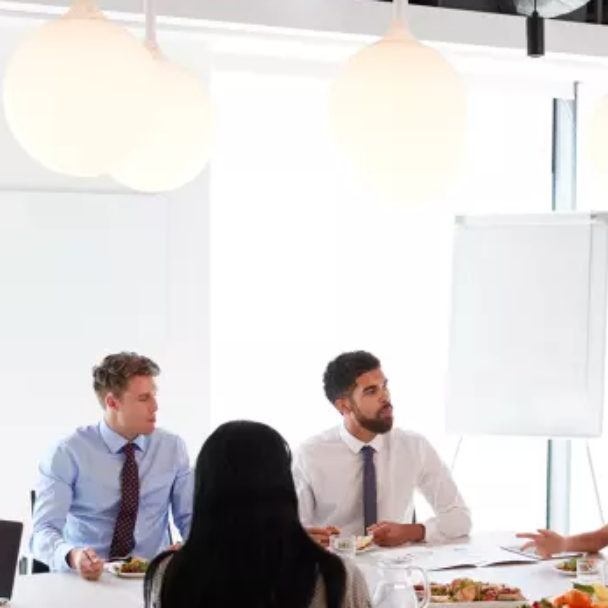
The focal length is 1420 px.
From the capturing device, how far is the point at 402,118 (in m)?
2.97

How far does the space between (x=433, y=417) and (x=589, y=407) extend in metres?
1.18

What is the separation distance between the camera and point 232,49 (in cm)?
702

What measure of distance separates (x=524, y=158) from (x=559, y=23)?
114 centimetres

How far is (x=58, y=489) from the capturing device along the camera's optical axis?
477cm

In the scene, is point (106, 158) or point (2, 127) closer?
point (106, 158)

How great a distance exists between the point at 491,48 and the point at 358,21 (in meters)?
0.77

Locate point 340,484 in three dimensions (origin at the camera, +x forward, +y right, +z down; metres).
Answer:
(5.02, 0.13, 0.64)

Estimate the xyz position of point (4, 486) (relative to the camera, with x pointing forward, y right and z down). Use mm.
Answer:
(6309, -1344, 816)

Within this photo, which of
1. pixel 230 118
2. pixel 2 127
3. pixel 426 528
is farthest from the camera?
pixel 230 118

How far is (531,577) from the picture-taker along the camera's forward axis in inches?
166

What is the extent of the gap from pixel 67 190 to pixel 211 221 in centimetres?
90

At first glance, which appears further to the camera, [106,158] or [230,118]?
[230,118]

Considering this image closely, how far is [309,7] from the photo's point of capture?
6763mm

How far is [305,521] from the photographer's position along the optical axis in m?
5.07

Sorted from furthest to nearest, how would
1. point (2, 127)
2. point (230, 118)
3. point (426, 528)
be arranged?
1. point (230, 118)
2. point (2, 127)
3. point (426, 528)

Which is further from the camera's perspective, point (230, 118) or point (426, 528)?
point (230, 118)

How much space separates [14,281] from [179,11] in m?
1.40

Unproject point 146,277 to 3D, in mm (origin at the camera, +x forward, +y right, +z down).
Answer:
(6621, -733, -122)

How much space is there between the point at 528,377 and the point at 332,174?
153 cm

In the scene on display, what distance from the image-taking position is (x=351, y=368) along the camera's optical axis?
4986mm

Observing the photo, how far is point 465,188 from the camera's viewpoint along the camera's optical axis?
8313 mm

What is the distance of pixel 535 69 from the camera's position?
7.90m
